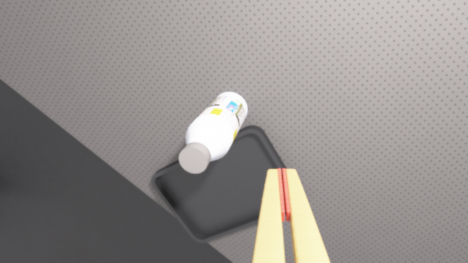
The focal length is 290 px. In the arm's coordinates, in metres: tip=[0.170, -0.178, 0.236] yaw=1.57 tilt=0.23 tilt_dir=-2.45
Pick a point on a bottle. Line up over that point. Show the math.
Bottle: at (212, 132)
Going straight down, the gripper lands at: (296, 68)
Gap right in the image ≈ -0.085 m
Gap up in the image ≈ -0.047 m
Image right, in the arm's axes = (cos(yaw), sin(yaw)) = (cos(1.57), sin(1.57)) = (0.001, 1.000)
Image up, in the arm's axes = (-sin(yaw), cos(yaw)) = (-1.000, 0.001)
Move = gap right · image right + gap up · image up = -0.085 · (0.001, 1.000) + (-0.047) · (-1.000, 0.001) = (0.047, -0.085) m
New position = tip + move = (0.170, -0.178) + (0.047, -0.085) = (0.217, -0.263) m
Distance to move = √(0.047² + (-0.085)²) = 0.097 m
Lined up already (within 0.02 m)? 0.097 ≥ 0.02, so no
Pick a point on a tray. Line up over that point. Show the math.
Tray: at (221, 187)
Going straight down, the gripper lands at: (296, 68)
Gap right in the image ≈ -0.117 m
Gap up in the image ≈ -0.204 m
Image right, in the arm's axes = (cos(yaw), sin(yaw)) = (cos(1.57), sin(1.57)) = (0.001, 1.000)
Image up, in the arm's axes = (-sin(yaw), cos(yaw)) = (-1.000, 0.001)
Move = gap right · image right + gap up · image up = -0.117 · (0.001, 1.000) + (-0.204) · (-1.000, 0.001) = (0.204, -0.117) m
New position = tip + move = (0.170, -0.178) + (0.204, -0.117) = (0.374, -0.295) m
Distance to move = √(0.204² + (-0.117)²) = 0.235 m
Lined up already (within 0.02 m)? 0.235 ≥ 0.02, so no
